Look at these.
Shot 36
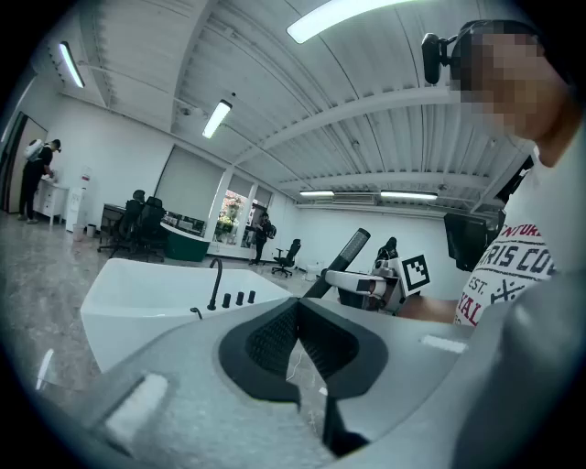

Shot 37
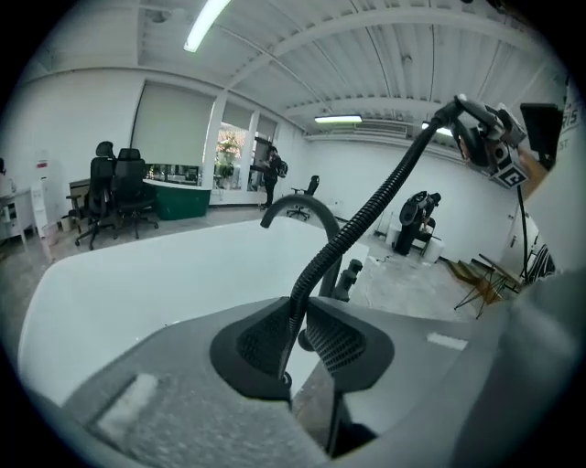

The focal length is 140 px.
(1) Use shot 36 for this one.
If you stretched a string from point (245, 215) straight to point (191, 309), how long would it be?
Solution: The straight-line distance between point (245, 215) and point (191, 309) is 3.92 metres.
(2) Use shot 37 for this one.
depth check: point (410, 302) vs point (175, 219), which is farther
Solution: Comparing point (175, 219) and point (410, 302), the more distant object is point (175, 219).
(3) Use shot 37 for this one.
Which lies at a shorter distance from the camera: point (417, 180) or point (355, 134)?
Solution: Measured from the camera, the closer of point (417, 180) and point (355, 134) is point (417, 180).
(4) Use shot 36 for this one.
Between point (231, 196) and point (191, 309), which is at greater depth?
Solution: For point (231, 196) versus point (191, 309), the deeper object is point (231, 196).
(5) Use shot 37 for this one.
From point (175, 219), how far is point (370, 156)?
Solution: Point (370, 156) lies at a distance from point (175, 219) of about 4.70 metres.
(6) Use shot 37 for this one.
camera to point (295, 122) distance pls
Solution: From the lens, point (295, 122) is about 3.40 metres away.
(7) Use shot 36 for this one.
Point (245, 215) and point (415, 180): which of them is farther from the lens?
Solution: Between point (245, 215) and point (415, 180), the object deeper in the scene is point (245, 215).
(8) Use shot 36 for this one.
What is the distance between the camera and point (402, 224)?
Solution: The camera sees point (402, 224) at a depth of 3.24 metres.
